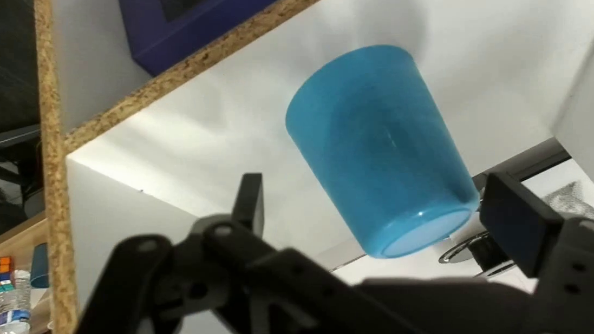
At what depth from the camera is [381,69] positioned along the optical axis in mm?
200

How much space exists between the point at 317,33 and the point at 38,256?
3.085ft

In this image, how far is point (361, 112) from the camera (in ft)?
0.634

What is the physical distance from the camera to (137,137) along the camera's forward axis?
20.3 centimetres

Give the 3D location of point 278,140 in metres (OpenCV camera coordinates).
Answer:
(-0.012, -0.016, 0.246)

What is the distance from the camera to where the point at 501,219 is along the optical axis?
138 mm

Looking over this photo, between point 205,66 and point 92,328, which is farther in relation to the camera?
point 205,66

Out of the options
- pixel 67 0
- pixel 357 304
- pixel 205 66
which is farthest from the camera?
pixel 67 0

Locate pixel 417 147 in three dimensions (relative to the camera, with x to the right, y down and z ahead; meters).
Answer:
(0.056, -0.009, 0.182)

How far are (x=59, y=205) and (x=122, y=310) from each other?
13.1 centimetres

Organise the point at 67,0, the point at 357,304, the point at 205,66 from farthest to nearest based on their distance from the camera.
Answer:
the point at 67,0 → the point at 205,66 → the point at 357,304

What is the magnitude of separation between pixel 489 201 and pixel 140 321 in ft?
0.408

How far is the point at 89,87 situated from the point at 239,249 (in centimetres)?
18.2

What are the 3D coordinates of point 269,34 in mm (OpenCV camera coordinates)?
(-12, -58, 176)

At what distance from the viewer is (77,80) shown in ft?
0.745

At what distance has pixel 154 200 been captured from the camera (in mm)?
255

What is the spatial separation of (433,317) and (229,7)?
270 millimetres

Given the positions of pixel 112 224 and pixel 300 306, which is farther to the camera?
pixel 112 224

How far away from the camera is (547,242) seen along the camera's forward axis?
0.116 m

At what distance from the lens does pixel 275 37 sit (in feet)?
0.583

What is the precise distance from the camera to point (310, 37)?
184 millimetres

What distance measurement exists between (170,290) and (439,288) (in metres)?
0.064
